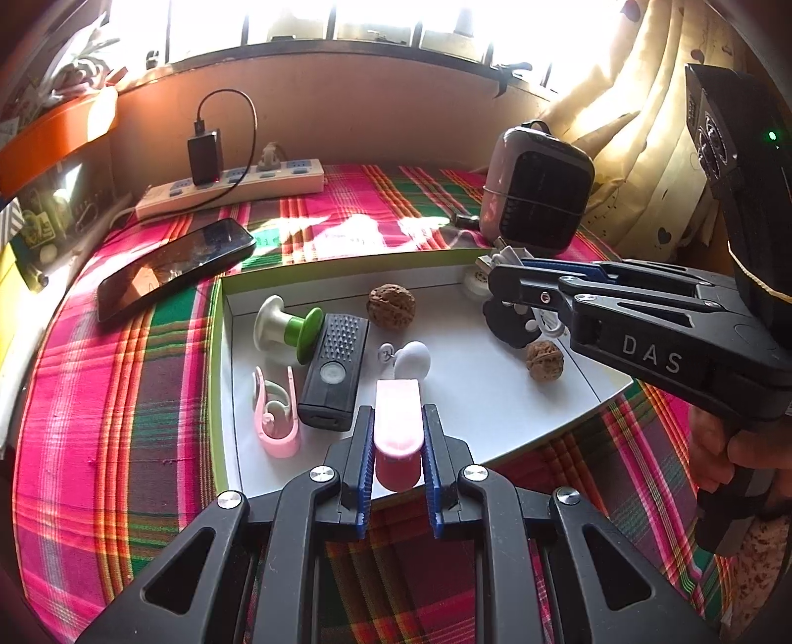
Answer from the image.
[request] Is the black phone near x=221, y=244 closer to the image's right edge than to its left edge?
[reply] no
[request] With equal real widths, which would appear wider in the image: the black remote or the black phone?
[reply] the black remote
[request] To keep the black phone in the shot while discarding one half, left or right, which half goes?
[reply] right
